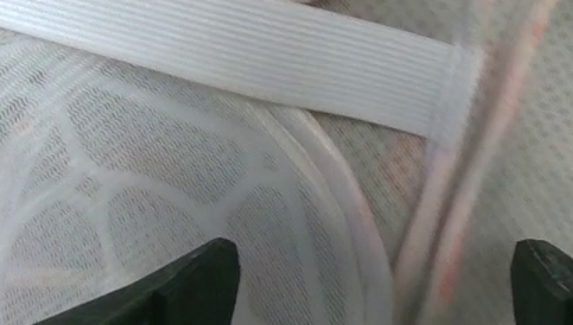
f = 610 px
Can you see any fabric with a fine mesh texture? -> Yes, there is pale fabric with a fine mesh texture.
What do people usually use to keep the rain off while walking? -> An umbrella
Camera-wise, the spot at pixel (406, 43) or the spot at pixel (57, 147), which is closer? Return JSON. -> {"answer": "spot at pixel (406, 43)"}
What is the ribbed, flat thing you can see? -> It is a white band that looks like elastic.
i need the depth for the point near (177, 24)
Use millimeters. Return JSON. -> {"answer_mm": 154}
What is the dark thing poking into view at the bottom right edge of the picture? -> Probably your gripper's fingertip
